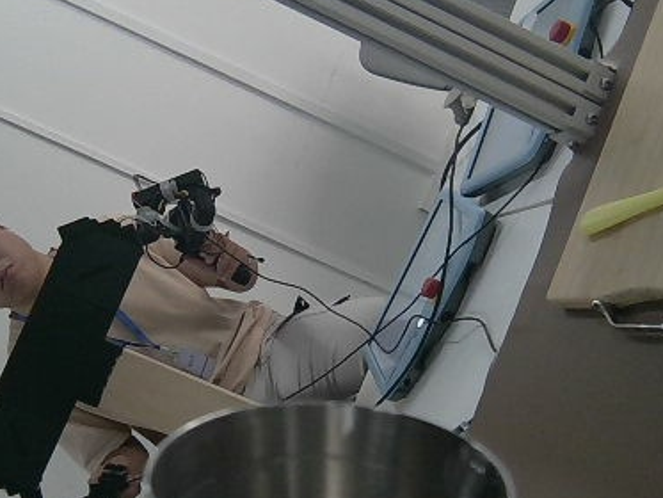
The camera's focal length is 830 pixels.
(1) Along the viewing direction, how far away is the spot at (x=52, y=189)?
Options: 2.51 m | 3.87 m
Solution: 2.51 m
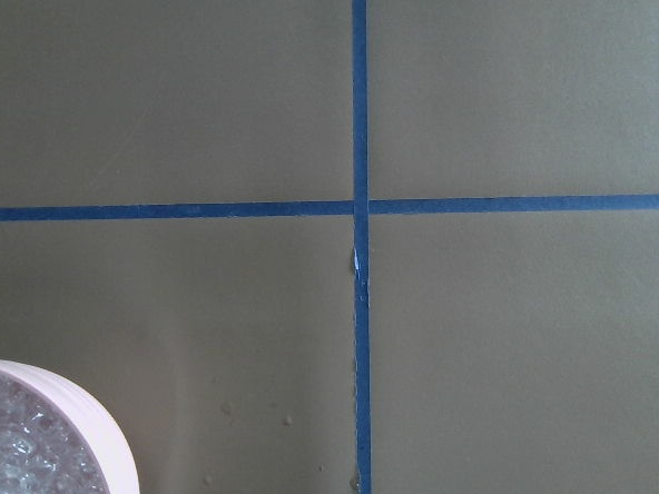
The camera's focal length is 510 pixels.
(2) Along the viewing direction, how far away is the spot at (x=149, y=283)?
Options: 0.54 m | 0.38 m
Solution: 0.38 m
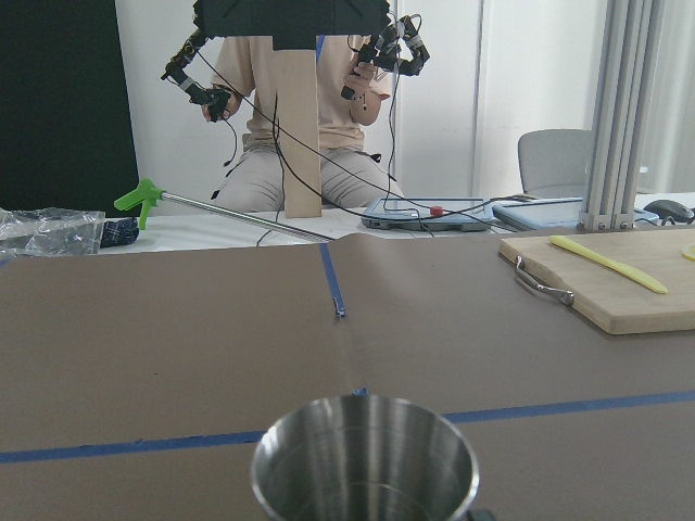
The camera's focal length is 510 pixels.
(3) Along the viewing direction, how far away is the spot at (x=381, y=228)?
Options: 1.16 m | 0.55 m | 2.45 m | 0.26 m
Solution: 1.16 m
